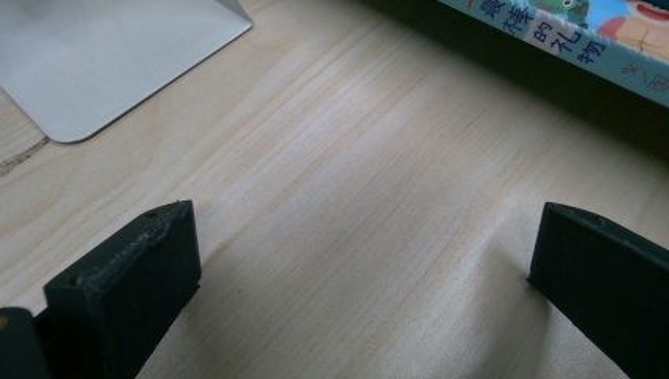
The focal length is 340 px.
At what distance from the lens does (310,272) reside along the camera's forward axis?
0.097m

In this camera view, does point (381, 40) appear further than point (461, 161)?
Yes

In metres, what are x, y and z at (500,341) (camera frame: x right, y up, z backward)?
(0.043, -0.040, -0.088)

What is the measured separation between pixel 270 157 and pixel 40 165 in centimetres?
7.6

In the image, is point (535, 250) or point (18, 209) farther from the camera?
point (18, 209)

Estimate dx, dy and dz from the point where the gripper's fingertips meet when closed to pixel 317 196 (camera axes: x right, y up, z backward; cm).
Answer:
(-1.5, 0.5, 0.6)

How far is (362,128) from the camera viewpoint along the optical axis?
0.392 ft

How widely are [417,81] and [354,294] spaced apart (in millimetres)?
83

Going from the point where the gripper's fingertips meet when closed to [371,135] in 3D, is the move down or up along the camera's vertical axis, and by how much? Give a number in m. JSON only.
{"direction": "up", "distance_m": 0.026}

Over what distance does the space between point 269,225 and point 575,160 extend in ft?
0.336

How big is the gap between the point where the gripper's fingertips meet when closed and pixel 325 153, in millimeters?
23

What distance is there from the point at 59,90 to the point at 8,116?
0.018 metres

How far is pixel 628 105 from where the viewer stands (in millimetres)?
124

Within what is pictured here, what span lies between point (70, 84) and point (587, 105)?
0.627ft

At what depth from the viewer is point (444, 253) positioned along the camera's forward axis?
0.325 ft

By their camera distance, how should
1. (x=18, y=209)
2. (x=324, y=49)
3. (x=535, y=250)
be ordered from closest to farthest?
(x=535, y=250) → (x=18, y=209) → (x=324, y=49)

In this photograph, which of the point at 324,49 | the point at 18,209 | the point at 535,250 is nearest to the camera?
the point at 535,250

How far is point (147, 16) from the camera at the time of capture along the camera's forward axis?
0.143m

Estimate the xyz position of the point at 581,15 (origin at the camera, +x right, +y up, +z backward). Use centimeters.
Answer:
(6.8, 4.8, -9.3)

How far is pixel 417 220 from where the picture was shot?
10.4 centimetres

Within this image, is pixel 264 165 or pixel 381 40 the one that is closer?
pixel 264 165

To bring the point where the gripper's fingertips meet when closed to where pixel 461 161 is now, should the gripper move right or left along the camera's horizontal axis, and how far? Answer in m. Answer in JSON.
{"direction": "right", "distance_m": 0.032}

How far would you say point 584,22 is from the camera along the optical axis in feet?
0.301

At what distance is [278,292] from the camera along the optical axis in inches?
3.72

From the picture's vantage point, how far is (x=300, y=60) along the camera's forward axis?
0.135 metres

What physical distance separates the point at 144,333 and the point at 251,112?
0.081 meters

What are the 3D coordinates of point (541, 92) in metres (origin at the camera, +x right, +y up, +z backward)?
(0.077, 0.036, -0.127)
